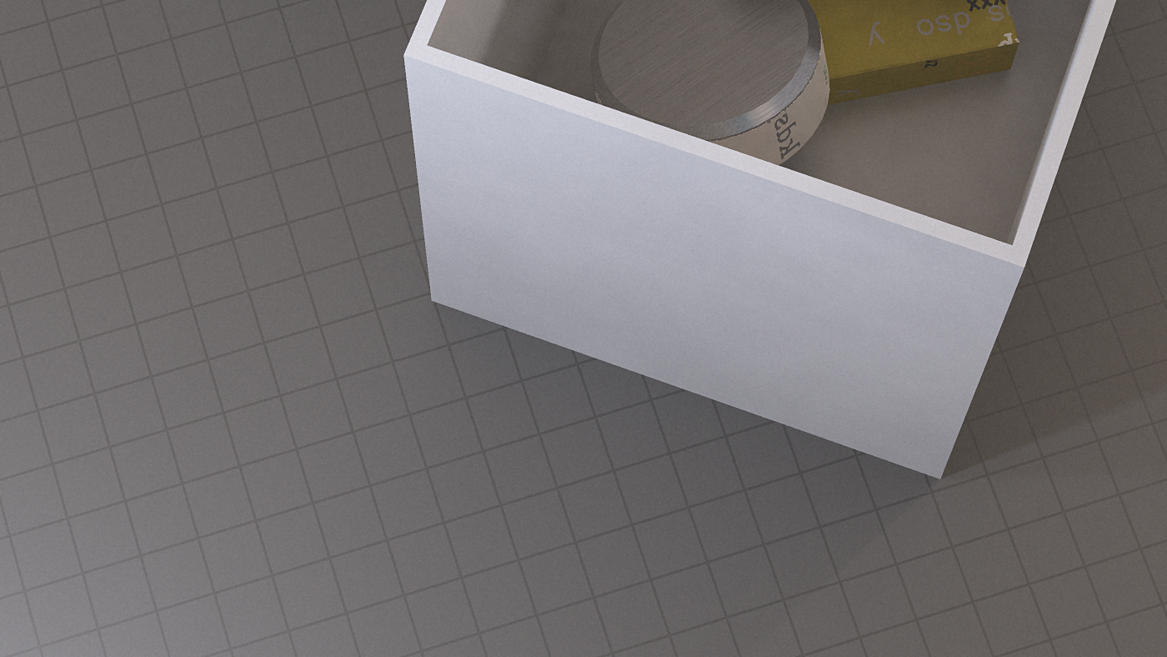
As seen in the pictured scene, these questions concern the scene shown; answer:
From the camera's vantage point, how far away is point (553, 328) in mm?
1146

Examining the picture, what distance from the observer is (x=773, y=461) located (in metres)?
1.15

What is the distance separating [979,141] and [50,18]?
36.0cm

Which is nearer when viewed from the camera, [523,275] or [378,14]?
[523,275]

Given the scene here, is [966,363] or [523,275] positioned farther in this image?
[523,275]

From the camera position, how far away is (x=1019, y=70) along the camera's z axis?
3.928ft

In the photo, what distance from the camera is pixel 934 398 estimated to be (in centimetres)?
107.0

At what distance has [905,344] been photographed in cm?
103.3

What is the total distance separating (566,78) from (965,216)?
0.527ft

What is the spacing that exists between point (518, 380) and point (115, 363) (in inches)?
5.88

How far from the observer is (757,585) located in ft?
3.71

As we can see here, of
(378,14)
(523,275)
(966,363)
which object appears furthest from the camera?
(378,14)

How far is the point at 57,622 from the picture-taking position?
1.12 meters

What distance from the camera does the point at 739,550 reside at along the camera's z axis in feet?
3.73

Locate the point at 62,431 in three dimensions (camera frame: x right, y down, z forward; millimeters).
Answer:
(-192, 38, 1149)

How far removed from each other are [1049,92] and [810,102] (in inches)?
4.66

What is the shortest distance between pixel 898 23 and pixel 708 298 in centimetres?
17.3

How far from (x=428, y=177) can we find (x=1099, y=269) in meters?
0.28

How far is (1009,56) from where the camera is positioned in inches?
46.61

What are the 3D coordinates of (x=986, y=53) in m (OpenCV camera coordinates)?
(0.152, -0.103, 1.177)

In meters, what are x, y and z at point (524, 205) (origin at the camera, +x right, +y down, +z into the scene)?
(-0.020, -0.041, 1.041)

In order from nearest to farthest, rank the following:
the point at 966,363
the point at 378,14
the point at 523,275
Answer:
1. the point at 966,363
2. the point at 523,275
3. the point at 378,14

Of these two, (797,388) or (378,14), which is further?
(378,14)
